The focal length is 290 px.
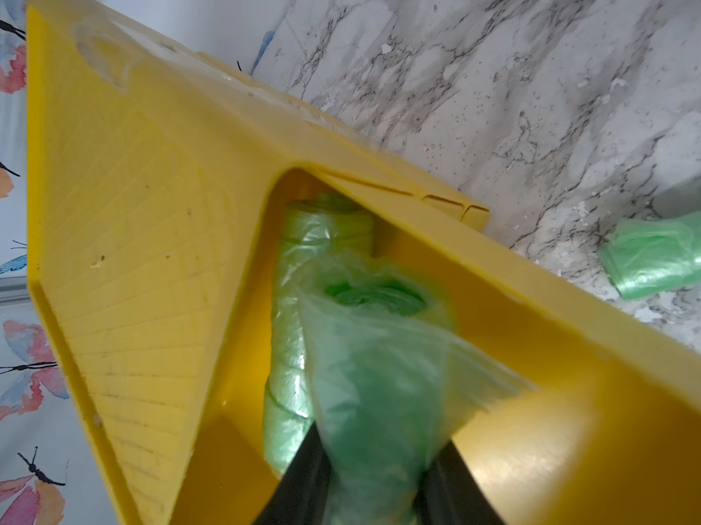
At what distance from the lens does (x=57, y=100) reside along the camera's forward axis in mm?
153

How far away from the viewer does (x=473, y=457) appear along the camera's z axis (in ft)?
0.431

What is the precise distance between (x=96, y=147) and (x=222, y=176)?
96 mm

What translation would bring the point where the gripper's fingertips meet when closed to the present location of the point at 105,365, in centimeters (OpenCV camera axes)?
(-12.6, -0.3, 5.7)

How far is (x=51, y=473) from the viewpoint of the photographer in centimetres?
47.1

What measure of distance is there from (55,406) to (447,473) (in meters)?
0.684

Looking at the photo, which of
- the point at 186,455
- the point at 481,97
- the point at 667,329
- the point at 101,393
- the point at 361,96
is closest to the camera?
the point at 186,455

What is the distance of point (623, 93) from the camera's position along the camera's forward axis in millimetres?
186

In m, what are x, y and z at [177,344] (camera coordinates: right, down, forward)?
(-0.057, 0.025, 0.101)

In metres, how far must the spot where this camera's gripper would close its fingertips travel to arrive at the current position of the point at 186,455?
0.061

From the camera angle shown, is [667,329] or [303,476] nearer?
[303,476]

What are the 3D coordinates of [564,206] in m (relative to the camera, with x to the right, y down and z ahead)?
(0.161, -0.039, 0.210)

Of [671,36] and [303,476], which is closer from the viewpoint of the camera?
[303,476]

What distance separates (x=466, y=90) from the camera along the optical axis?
24.5 cm

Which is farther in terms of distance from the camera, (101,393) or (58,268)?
(58,268)

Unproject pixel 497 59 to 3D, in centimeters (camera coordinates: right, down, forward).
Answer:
(11.9, -15.3, 22.9)

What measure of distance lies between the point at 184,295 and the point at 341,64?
1.020ft

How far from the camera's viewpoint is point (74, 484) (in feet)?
1.572

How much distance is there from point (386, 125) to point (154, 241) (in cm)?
24.8

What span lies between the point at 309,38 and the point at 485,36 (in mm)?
206

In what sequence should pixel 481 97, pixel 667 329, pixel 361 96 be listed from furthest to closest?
pixel 361 96 → pixel 481 97 → pixel 667 329

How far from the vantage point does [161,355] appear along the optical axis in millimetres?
110

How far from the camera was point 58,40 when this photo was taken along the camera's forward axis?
14.0 centimetres

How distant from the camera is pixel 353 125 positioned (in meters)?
0.317

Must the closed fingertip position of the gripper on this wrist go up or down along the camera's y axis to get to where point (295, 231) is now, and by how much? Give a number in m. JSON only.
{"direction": "up", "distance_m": 0.060}

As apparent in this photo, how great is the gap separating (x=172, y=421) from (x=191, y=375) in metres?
0.027

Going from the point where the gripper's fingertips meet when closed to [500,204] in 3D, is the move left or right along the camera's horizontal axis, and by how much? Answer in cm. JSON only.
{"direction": "right", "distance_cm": 11.9}
